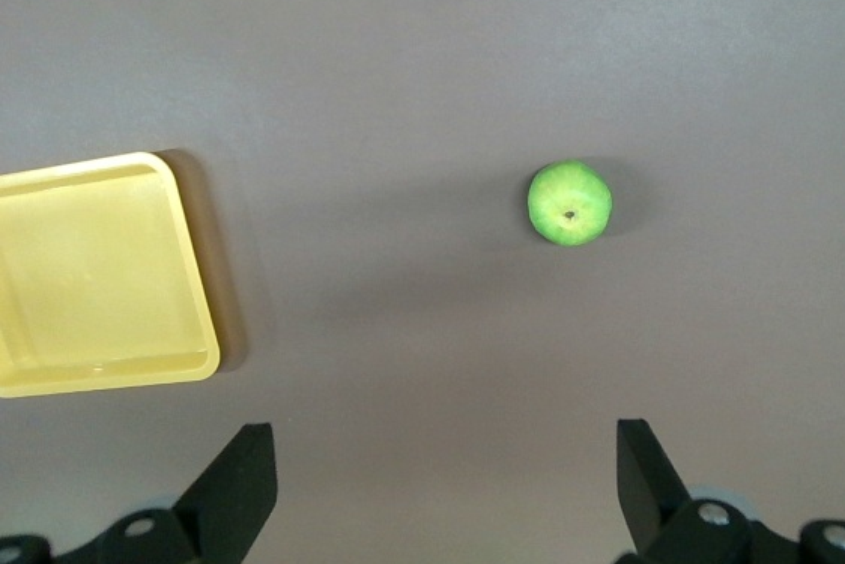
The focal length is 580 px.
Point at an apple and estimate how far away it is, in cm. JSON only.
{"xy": [569, 199], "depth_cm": 51.5}
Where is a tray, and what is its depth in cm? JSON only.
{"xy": [106, 309], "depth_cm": 68.5}
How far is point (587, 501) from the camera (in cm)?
64.8
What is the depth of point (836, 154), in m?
0.534
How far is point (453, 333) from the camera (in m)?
0.629
